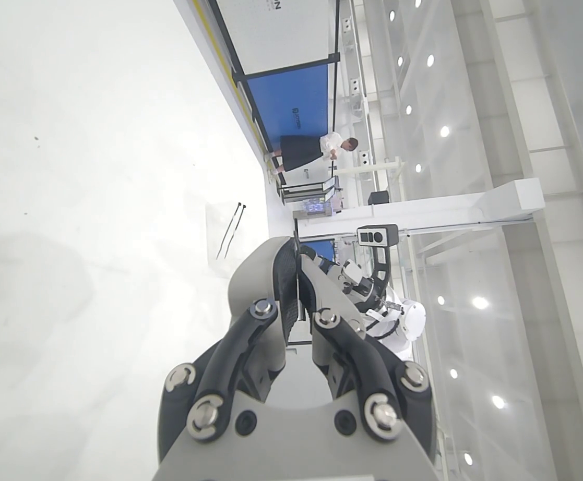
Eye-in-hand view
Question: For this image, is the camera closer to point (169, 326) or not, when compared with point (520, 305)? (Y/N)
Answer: Y.

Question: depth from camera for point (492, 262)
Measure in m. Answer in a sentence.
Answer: That's 2.66 m.

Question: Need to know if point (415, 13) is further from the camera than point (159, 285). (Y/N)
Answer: Y.

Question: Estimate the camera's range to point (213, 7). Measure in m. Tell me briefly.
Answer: Roughly 1.73 m.

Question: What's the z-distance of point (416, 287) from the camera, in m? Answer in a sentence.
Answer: The depth is 4.09 m.

